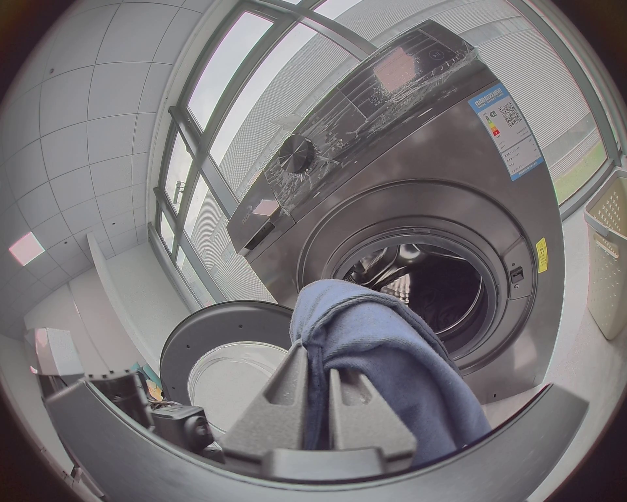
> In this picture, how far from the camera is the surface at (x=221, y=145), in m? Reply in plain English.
The distance between the lens and the surface at (x=221, y=145) is 1.302 meters.
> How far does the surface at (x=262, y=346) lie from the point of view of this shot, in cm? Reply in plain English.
The depth of the surface at (x=262, y=346) is 31.4 centimeters.
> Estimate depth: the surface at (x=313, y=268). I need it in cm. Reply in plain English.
In this image, the depth of the surface at (x=313, y=268) is roughly 33.0 centimeters.
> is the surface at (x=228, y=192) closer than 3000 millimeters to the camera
Yes
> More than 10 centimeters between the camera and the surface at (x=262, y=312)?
Yes
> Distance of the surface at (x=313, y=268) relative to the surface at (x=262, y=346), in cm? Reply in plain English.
In the real scene, the surface at (x=262, y=346) and the surface at (x=313, y=268) are separated by 19.5 centimeters, point to point.
